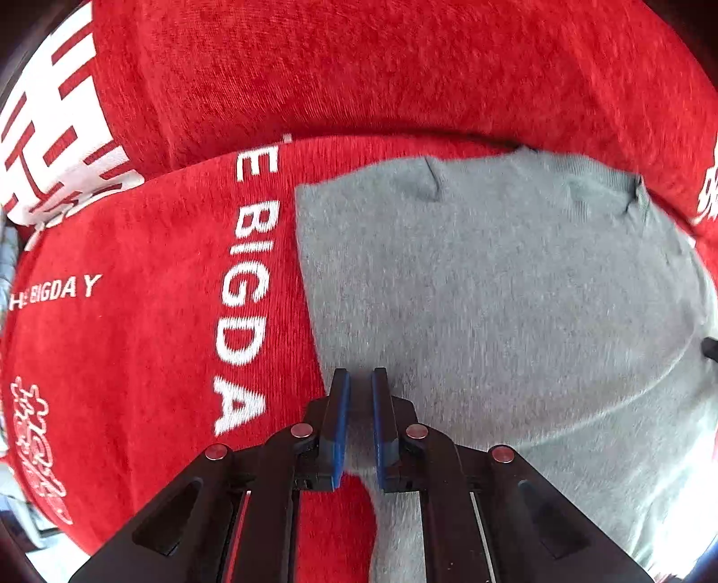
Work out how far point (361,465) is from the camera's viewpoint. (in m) approximately 0.125 metres
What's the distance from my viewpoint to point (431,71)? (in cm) approximately 12.5 centimetres
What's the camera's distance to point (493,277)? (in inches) approximately 5.9 inches
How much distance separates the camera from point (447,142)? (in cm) approximately 18.6 centimetres
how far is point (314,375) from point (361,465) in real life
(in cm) approximately 5.7 centimetres
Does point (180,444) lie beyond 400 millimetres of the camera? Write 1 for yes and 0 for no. 0
